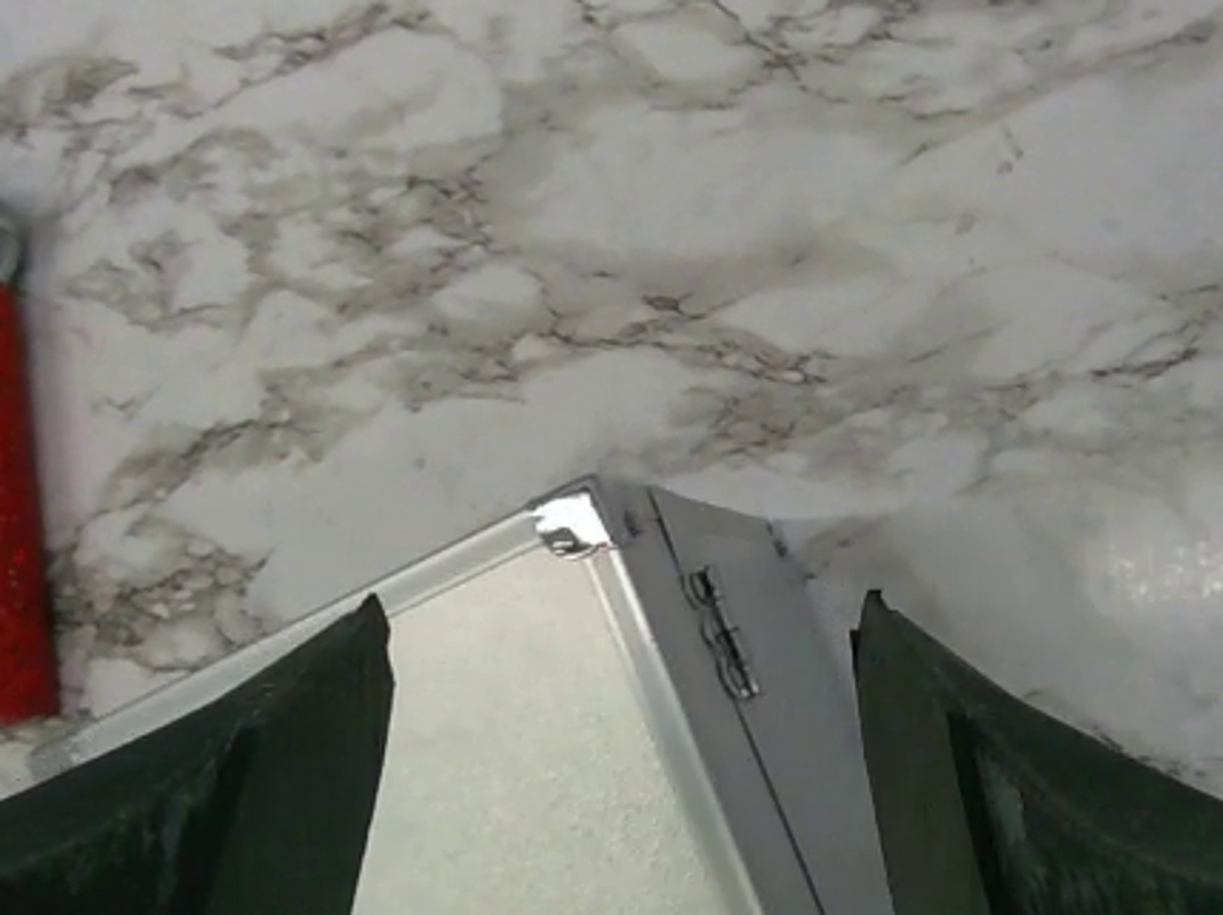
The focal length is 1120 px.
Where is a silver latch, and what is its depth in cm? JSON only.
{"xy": [705, 591], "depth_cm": 23.8}
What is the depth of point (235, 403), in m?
0.445
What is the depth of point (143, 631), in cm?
44.9
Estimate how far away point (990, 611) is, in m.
0.348
